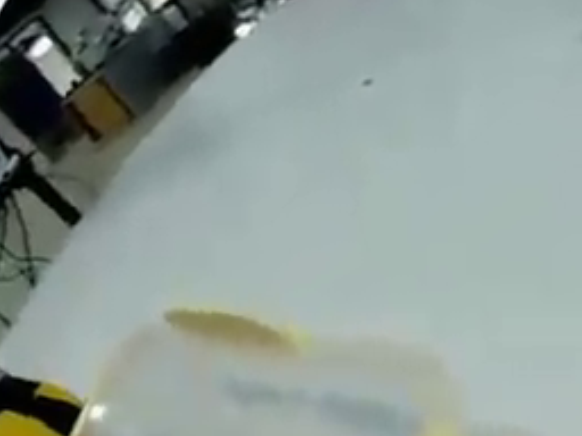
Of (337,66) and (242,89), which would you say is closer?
(337,66)

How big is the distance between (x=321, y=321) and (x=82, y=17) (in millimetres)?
6230

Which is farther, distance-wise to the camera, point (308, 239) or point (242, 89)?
point (242, 89)

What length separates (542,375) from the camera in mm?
171

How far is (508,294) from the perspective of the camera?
0.209 meters

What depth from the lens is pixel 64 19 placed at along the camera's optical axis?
5.240 meters

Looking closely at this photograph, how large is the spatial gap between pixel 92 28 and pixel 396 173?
6.073 metres

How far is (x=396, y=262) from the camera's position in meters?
0.265

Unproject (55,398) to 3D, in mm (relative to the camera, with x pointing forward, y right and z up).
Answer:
(218, -126, -87)

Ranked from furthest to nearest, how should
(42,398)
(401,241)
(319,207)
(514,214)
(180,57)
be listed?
(180,57)
(319,207)
(401,241)
(514,214)
(42,398)

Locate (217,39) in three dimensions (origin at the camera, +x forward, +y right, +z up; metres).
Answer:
(5.140, -0.844, 2.031)

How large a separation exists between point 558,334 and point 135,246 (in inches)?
17.03

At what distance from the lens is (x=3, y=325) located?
0.971m

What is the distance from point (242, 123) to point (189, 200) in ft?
0.429

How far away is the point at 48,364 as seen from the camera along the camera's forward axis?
450 millimetres

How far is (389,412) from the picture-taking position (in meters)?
0.196

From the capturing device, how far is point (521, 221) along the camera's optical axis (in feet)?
0.771

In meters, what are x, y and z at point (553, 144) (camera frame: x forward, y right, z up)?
(0.263, 0.157, 0.052)

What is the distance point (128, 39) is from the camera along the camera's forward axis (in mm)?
5112

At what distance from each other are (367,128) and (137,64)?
5.314 meters

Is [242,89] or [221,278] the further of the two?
[242,89]

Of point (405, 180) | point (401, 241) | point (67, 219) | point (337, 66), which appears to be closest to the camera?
point (401, 241)

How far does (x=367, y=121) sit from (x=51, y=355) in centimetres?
39.5
